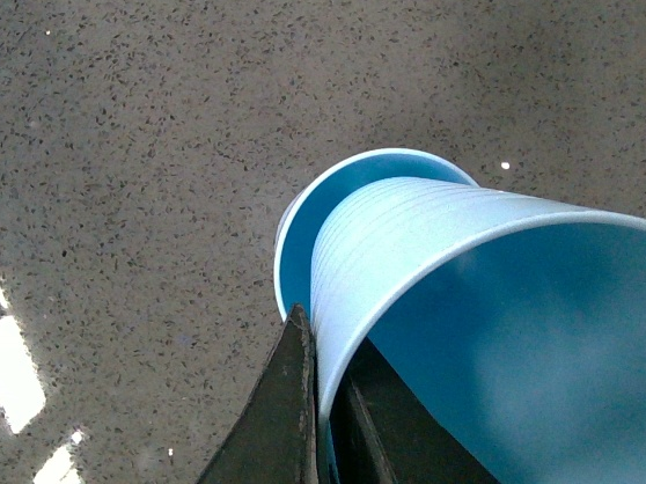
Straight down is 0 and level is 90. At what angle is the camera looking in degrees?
14°
